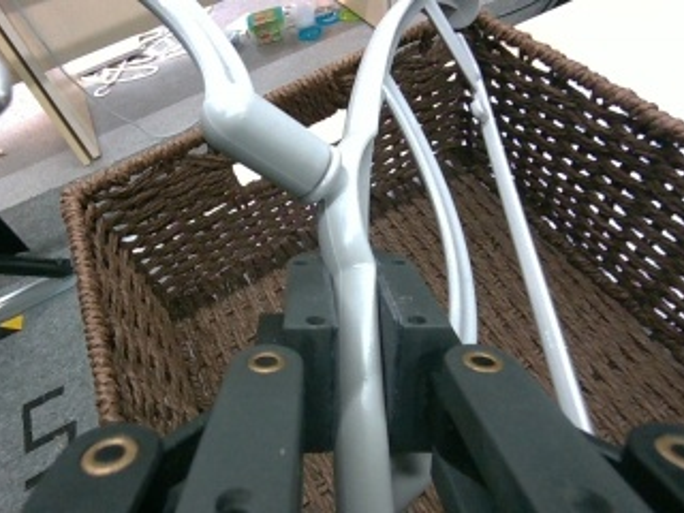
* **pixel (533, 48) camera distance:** 25.3 cm
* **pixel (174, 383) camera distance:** 22.9 cm
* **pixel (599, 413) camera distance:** 25.1 cm
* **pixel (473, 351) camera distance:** 7.6 cm
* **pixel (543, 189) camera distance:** 29.8 cm
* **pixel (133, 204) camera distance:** 25.6 cm
